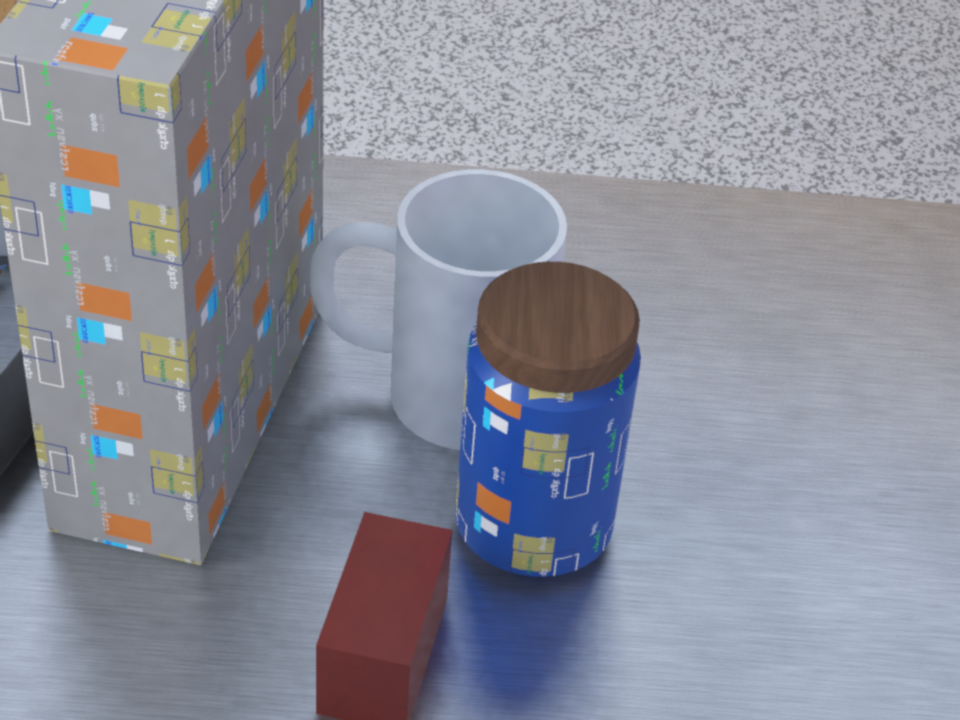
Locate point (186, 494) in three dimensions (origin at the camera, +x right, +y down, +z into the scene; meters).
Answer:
(-0.110, 0.050, 0.697)

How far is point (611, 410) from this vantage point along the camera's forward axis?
671 mm

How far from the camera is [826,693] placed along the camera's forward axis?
27.45 inches

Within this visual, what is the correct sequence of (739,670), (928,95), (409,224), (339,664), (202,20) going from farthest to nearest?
(928,95), (409,224), (739,670), (339,664), (202,20)

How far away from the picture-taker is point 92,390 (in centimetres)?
67.1

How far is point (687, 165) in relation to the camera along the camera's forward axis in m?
1.933

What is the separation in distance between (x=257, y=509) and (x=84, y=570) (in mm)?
72

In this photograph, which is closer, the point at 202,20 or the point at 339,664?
the point at 202,20

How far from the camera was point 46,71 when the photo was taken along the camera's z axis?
1.897ft

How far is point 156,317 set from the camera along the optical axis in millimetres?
638

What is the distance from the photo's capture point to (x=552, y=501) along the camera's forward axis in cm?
69.3

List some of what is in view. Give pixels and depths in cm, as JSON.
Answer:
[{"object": "jar", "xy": [546, 417], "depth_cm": 66.4}]

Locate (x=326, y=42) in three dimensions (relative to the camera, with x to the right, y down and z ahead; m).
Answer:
(-0.169, -0.350, 2.058)

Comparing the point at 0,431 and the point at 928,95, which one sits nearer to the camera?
the point at 0,431

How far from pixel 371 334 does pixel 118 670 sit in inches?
7.19

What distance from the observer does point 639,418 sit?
0.798 meters

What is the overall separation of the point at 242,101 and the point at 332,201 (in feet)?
0.804

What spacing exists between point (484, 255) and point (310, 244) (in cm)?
7.4
